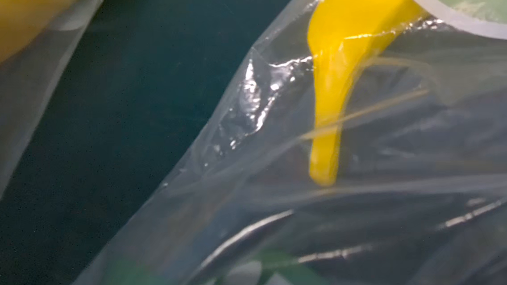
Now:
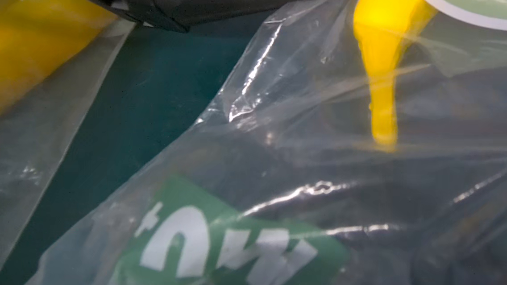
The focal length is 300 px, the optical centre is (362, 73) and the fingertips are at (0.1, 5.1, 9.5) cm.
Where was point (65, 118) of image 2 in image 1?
[5, 140]
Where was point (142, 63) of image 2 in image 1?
[103, 67]
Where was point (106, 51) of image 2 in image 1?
[56, 52]
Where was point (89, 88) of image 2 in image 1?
[35, 102]
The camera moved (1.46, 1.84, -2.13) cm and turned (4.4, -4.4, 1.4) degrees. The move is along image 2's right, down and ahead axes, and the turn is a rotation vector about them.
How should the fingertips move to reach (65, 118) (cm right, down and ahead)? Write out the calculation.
In image 1: (5, 140)
Lens distortion: small
With the camera's turn undone = (5, 140) rotated by (-4.4, 4.4, -1.4) degrees = (52, 166)
Parallax in y = 166 - 118 = 48 px
Pixels from centre = 166 - 73 = 93 px
Depth = (focal length * move down - pixels from centre * move ahead) / parallax = (300 * 1.84 - 93 * (-2.13)) / 48 = (552 - (-198.09)) / 48 = 750.09 / 48 = 15.6 cm
Right of the camera ≈ -15.5 cm
Down from the camera ≈ 2.2 cm
Offset = (right, down, depth) - fingertips = (-15.5, 2.2, 15.6) - (0.1, 5.1, 9.5) = (-15.6, -2.9, 6.1) cm
Between the fingers? no
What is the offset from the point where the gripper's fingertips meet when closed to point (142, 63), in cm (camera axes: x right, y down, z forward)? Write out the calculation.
In image 1: (103, 67)
Lens distortion: small
With the camera's turn undone = (103, 67) rotated by (-4.4, 4.4, -1.4) degrees = (140, 95)
Parallax in y = 95 - 63 = 32 px
Pixels from centre = 95 - 73 = 22 px
Depth = (focal length * move down - pixels from centre * move ahead) / parallax = (300 * 1.84 - 22 * (-2.13)) / 32 = (552 - (-46.86)) / 32 = 598.86 / 32 = 18.7 cm
Right of the camera = (x - centre x) * depth / focal length = (142 - 362) * 18.7 / 300 = -13.7 cm
Down from the camera = (y - centre y) * depth / focal length = (63 - 73) * 18.7 / 300 = -0.6 cm
Offset = (right, down, depth) - fingertips = (-13.7, -0.6, 18.7) - (0.1, 5.1, 9.5) = (-13.8, -5.7, 9.2) cm
Between the fingers? no
